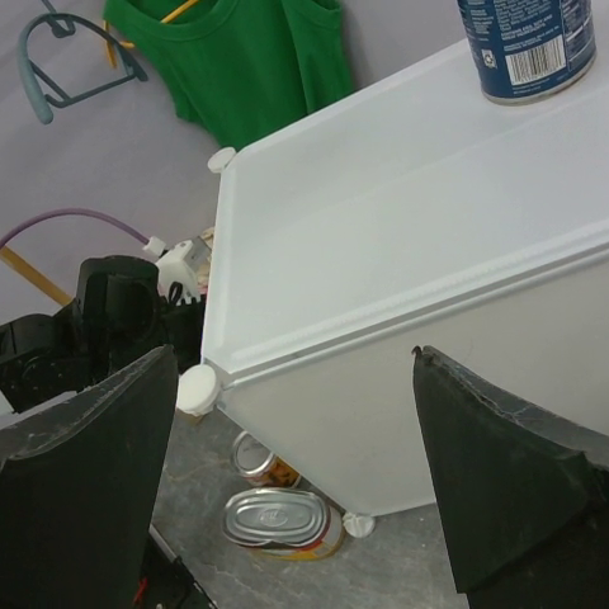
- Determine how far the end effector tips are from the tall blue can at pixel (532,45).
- 0.321 meters
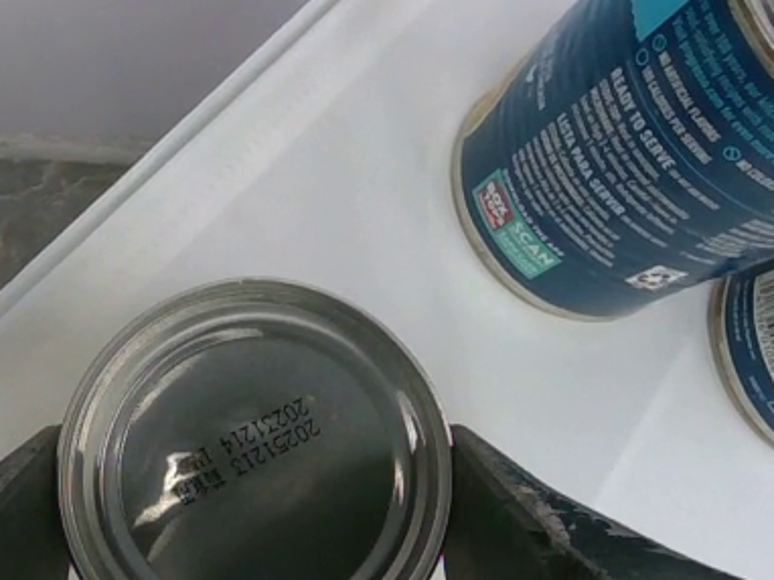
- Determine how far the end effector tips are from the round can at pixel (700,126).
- 0.109 meters
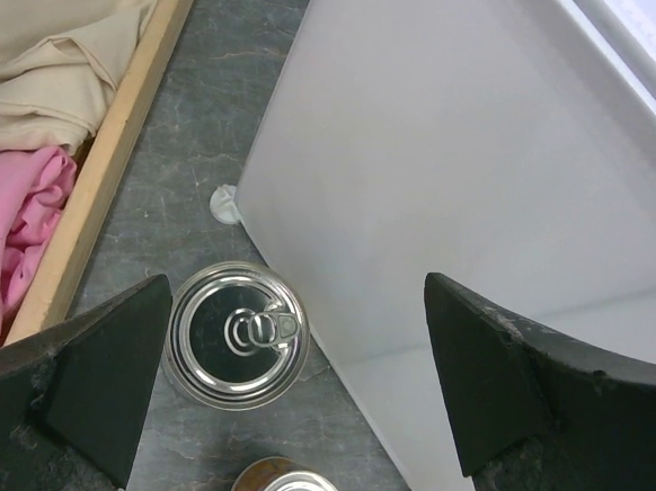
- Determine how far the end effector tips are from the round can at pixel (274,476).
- 0.183 meters
